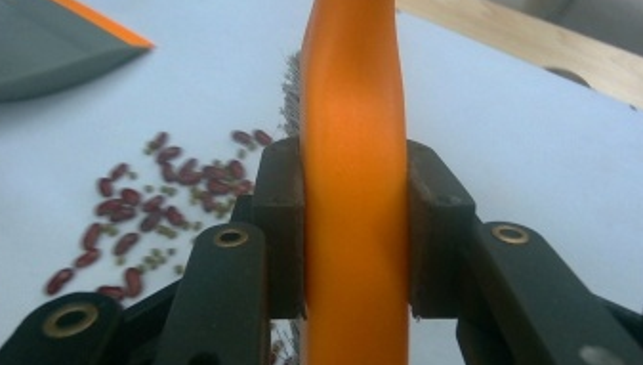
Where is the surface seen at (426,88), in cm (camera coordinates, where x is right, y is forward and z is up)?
(8.0, 31.7, 7.1)

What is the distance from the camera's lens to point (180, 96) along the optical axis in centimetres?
30.5

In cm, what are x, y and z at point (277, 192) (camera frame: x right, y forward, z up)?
(-0.8, 7.4, -0.2)

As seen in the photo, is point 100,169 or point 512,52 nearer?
point 100,169

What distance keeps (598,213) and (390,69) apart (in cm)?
24.3

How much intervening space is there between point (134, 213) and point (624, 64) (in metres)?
0.418

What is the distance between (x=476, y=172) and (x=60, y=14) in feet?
1.195

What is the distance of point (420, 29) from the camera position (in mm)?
360

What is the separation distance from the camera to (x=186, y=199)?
0.253m

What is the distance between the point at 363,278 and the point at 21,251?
238 mm

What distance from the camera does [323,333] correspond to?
0.073 meters

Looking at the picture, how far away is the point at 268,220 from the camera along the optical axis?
7.1 cm

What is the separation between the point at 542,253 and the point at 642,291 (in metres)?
0.219

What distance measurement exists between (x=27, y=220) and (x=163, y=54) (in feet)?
0.531

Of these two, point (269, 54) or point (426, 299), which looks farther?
point (269, 54)

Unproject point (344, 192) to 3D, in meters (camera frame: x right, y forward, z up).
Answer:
(0.004, 0.072, -0.002)

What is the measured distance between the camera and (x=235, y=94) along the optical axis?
308mm

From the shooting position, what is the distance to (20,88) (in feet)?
0.913

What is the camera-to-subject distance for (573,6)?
4.296 feet

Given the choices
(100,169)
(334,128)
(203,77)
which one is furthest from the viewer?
(203,77)

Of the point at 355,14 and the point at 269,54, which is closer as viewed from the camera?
the point at 355,14

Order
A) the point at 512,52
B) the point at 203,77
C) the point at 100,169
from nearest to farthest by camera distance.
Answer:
the point at 100,169 < the point at 203,77 < the point at 512,52

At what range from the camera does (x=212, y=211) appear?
0.249 m
